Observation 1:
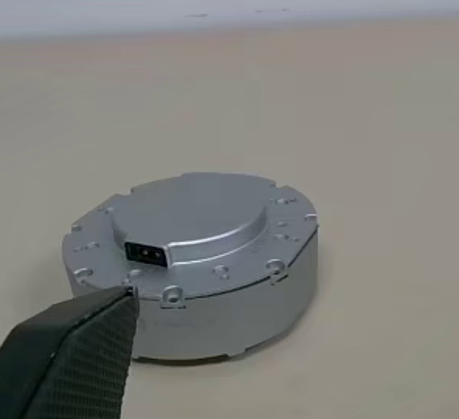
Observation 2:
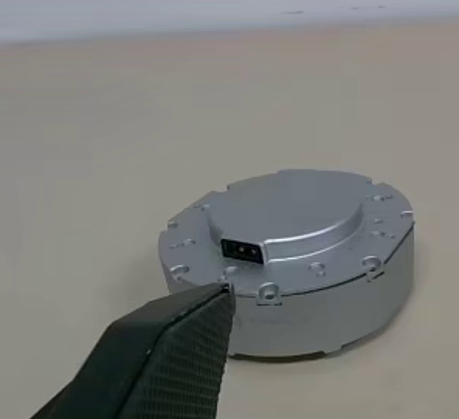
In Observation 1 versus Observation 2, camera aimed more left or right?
right
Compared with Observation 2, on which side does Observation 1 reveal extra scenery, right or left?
right
